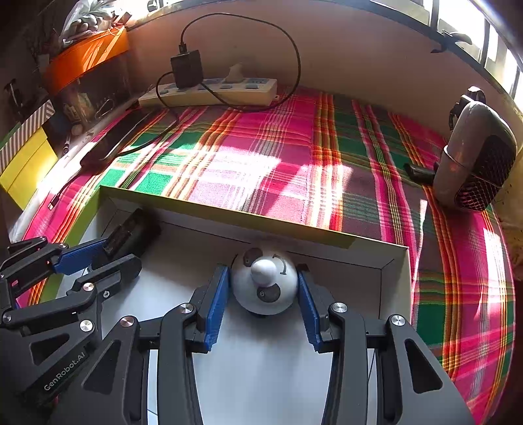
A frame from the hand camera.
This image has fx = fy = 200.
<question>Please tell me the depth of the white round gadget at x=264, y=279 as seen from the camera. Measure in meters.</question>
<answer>About 0.102 m.</answer>
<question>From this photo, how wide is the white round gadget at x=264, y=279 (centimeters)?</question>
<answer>About 3.8 cm.</answer>
